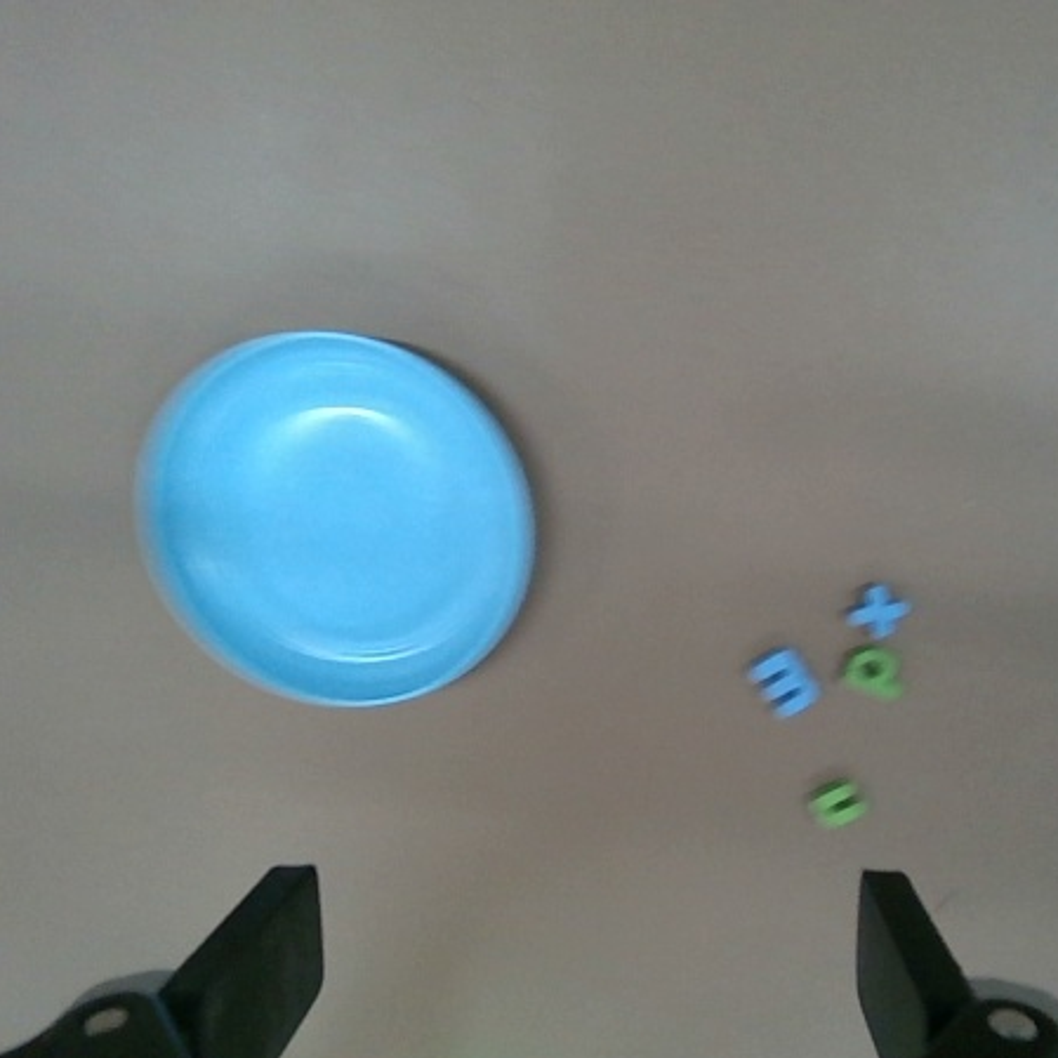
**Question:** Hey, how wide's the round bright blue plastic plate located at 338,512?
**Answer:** Best guess: 20 centimeters.

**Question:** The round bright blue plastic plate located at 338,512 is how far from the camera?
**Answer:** 49 centimeters or so.

